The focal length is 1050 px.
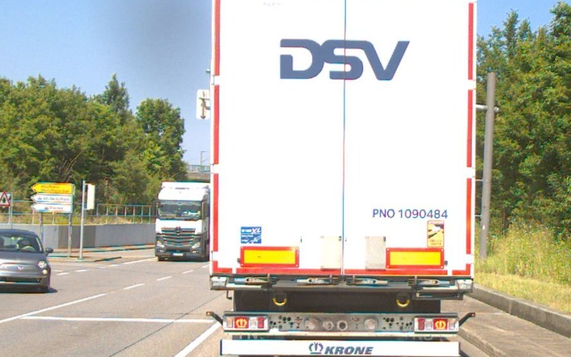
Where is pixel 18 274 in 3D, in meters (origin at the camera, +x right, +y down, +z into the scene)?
(-6.66, 2.31, 26.57)

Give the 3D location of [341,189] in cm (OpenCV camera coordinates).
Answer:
(56, 10, 1042)

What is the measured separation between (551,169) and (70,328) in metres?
20.0

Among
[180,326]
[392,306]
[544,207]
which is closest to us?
[392,306]

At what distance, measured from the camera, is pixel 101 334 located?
1628cm

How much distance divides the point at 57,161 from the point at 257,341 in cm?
6019

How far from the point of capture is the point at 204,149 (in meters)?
10.1

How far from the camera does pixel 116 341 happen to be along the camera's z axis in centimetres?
1537

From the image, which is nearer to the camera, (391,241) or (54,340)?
(391,241)

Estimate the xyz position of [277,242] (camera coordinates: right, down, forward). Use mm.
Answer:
(-80, 609, 10405)

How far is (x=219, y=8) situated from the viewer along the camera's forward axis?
10.1 metres

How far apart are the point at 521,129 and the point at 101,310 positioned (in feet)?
67.7

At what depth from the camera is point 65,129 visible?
74.0 m

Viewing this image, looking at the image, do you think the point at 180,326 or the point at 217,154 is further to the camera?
the point at 180,326

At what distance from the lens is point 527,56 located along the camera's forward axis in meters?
39.4

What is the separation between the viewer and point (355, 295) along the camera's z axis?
11914 millimetres

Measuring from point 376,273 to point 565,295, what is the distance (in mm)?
11786

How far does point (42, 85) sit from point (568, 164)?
53347 mm

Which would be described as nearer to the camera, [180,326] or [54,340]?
[54,340]

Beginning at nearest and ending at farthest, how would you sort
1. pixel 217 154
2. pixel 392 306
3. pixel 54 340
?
pixel 217 154 → pixel 392 306 → pixel 54 340

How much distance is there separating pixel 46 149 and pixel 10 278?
44481 millimetres

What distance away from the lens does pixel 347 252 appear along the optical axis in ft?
34.3

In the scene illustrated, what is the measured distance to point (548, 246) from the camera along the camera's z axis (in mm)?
29112
